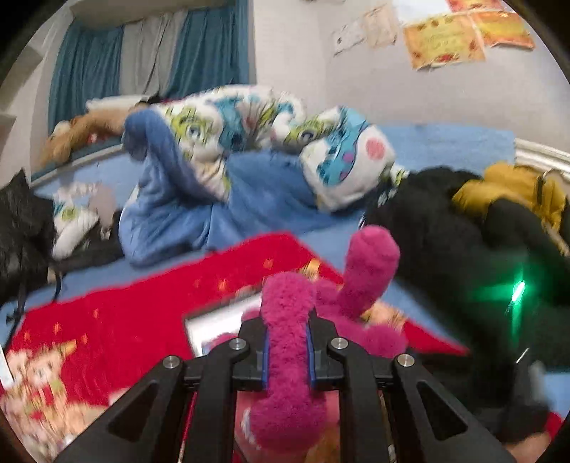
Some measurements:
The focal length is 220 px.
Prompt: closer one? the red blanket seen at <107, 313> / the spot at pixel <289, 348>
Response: The spot at pixel <289, 348>

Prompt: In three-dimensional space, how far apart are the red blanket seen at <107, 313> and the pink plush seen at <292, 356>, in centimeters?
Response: Around 49.3 centimeters

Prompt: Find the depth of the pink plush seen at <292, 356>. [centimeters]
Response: Around 8.4 centimeters

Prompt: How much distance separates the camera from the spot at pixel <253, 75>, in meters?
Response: Around 0.967 meters

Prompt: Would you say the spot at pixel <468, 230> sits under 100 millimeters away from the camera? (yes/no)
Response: No

